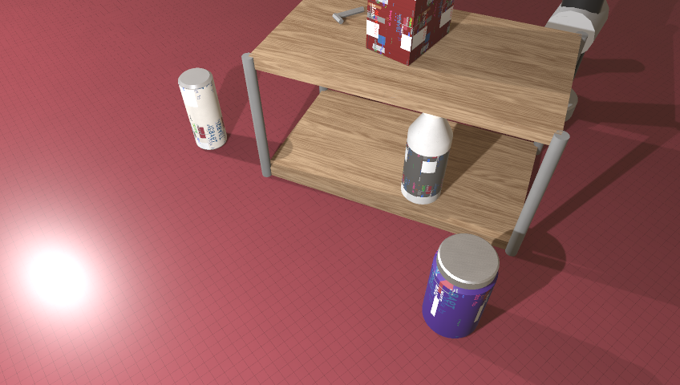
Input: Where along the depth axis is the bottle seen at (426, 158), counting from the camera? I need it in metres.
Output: Around 0.669m.
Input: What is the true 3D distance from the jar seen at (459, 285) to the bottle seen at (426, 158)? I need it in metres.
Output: About 0.203m, straight-line.
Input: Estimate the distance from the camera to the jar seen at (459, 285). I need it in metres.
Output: About 0.528m.
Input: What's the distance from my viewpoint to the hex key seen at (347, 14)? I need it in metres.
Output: Depth: 0.706m.
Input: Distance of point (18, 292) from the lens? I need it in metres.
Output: Close to 0.665m.
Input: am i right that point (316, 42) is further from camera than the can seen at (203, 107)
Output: no
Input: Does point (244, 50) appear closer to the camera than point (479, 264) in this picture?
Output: no
